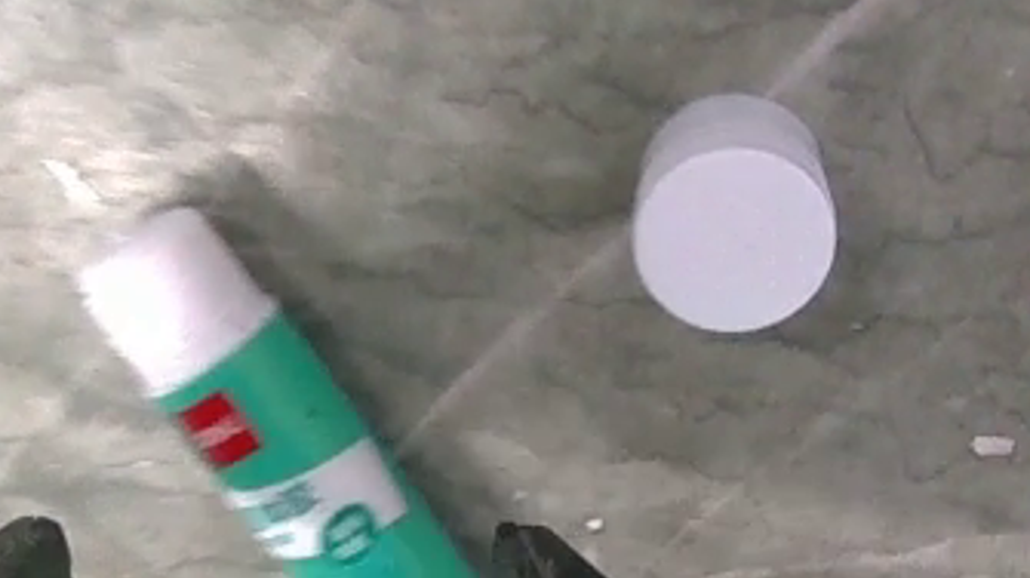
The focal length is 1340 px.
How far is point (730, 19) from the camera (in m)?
0.144
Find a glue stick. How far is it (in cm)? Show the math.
Position in the image: (312, 475)
Edges: (247, 528), (373, 434)
Apparent size = √((373 − 247)² + (528 − 434)²) = 157 px
Real size ≈ 1.9 cm
Distance from the camera = focal length × real size ÷ apparent size = 1340 × 1.9 ÷ 157 = 16.2 cm
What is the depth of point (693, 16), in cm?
14.4
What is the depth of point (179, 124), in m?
0.165
